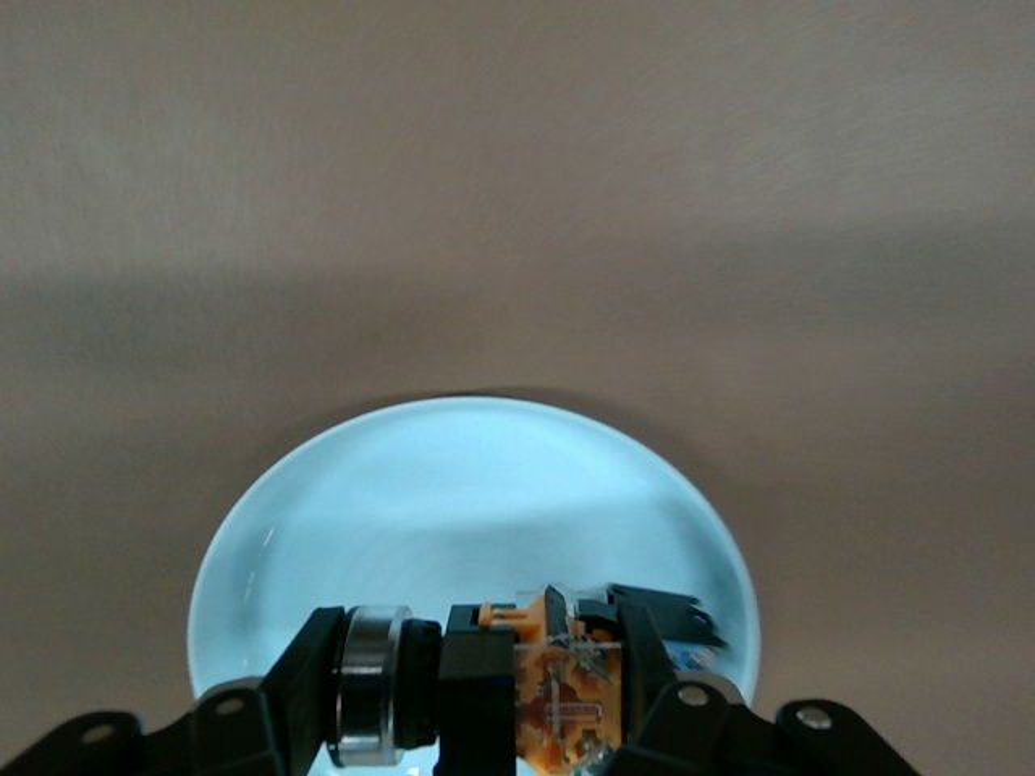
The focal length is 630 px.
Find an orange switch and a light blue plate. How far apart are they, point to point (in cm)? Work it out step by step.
Orange switch: pixel (565, 705), depth ≈ 13.9 cm
Light blue plate: pixel (469, 485), depth ≈ 20.5 cm
Difference in the image plane ≈ 4.8 cm
Depth difference = 20.5 − 13.9 = 6.6 cm
Total distance = √(difference in the image plane² + depth difference²) = √(4.8² + 6.6²) = 8.2 cm
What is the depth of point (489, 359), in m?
0.198
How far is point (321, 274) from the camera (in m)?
0.190
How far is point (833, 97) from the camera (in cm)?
18.1
